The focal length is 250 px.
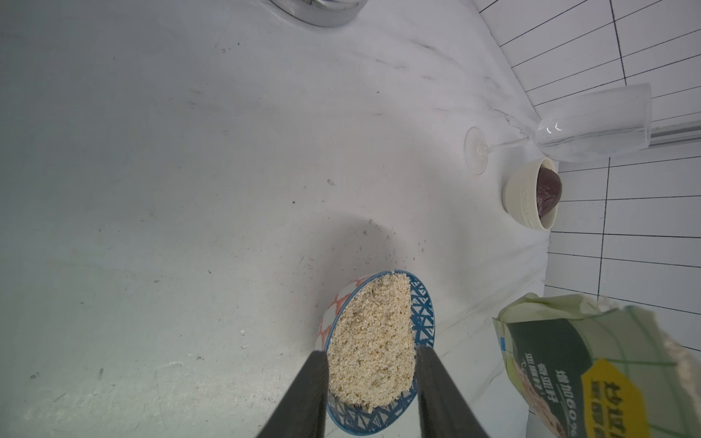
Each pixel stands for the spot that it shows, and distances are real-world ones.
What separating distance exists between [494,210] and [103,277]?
47.9cm

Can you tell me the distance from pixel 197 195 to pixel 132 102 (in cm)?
5.8

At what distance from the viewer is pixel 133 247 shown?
145 millimetres

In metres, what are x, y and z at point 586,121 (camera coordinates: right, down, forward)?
(0.244, -0.097, 0.261)

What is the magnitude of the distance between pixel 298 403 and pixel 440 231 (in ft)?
0.974

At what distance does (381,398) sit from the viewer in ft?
0.657

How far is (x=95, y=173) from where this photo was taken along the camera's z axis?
13.4 cm

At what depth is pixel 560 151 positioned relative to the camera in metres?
0.293

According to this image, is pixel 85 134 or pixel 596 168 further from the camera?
pixel 596 168

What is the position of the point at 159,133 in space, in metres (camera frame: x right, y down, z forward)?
(-0.122, -0.049, 0.151)

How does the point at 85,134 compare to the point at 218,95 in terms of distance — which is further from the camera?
the point at 218,95

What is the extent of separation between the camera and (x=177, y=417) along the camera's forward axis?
160mm

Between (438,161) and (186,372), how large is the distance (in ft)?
1.056

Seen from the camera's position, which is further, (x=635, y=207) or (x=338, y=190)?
(x=635, y=207)

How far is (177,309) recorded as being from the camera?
0.520 ft

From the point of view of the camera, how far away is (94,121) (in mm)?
134

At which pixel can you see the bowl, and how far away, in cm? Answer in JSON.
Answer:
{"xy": [422, 309], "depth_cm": 23.1}

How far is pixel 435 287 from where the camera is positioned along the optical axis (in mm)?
330
